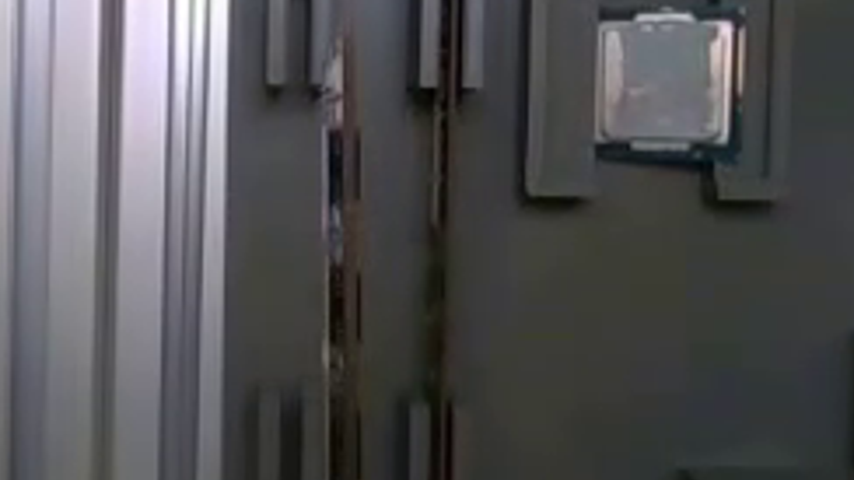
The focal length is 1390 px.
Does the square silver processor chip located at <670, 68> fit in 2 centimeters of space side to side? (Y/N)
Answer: N
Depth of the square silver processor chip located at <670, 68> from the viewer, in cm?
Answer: Roughly 33.3 centimeters from the viewpoint.
